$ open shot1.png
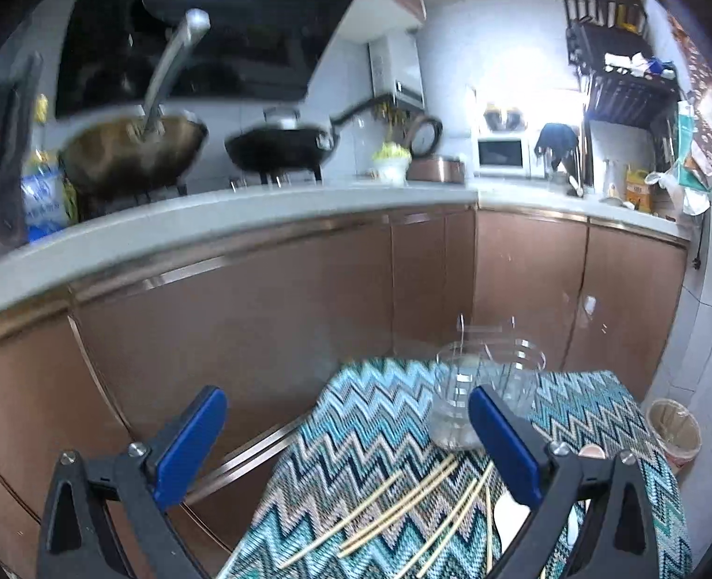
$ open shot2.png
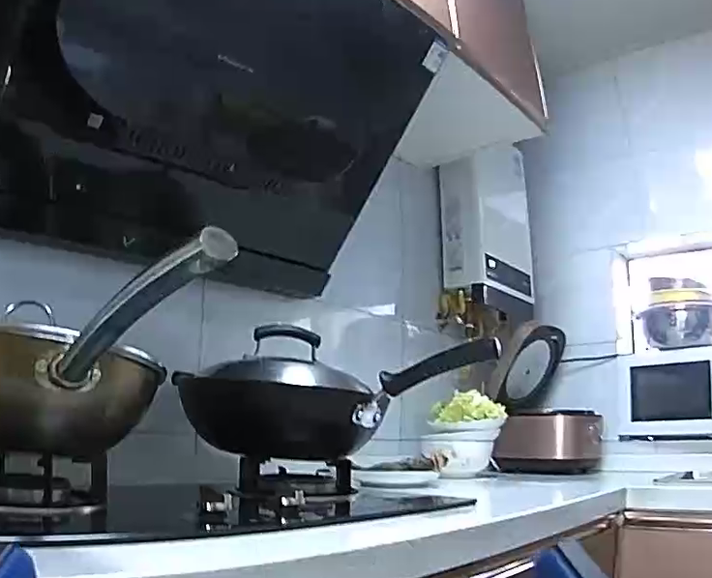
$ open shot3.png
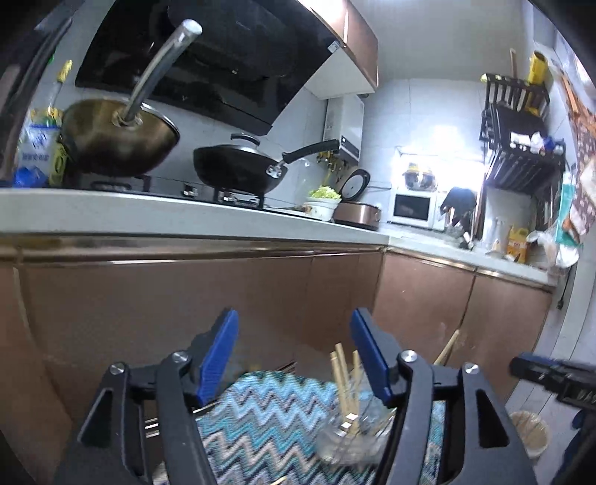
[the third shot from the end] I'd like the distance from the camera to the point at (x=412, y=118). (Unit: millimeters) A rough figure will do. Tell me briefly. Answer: About 1407 mm.
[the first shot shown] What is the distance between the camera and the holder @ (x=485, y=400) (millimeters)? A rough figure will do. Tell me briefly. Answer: About 101 mm.
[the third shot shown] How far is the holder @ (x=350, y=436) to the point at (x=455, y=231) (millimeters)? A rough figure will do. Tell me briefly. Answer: Approximately 1371 mm.
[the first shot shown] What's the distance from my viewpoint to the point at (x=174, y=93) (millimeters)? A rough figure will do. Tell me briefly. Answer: Roughly 581 mm from the viewpoint.
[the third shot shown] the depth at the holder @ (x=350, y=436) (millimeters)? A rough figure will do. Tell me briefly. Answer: I'd estimate 217 mm.
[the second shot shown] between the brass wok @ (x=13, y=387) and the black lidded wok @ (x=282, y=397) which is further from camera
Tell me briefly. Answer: Probably the black lidded wok.
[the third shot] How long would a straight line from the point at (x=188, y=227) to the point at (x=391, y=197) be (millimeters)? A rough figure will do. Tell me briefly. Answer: Estimated: 1520 mm.
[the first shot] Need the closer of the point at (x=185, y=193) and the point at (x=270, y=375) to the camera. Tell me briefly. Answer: That's the point at (x=270, y=375).
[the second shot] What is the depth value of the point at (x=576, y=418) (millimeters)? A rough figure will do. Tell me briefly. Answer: I'd say 1487 mm.
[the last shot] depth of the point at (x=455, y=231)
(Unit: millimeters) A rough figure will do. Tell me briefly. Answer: I'd estimate 1161 mm.
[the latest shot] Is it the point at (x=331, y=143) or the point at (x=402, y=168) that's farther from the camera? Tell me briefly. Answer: Farther: the point at (x=402, y=168)
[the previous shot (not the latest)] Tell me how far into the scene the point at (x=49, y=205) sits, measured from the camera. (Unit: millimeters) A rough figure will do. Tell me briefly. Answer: It's 822 mm away.
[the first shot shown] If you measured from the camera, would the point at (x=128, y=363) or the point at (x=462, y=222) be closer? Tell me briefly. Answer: The closer one is the point at (x=128, y=363).
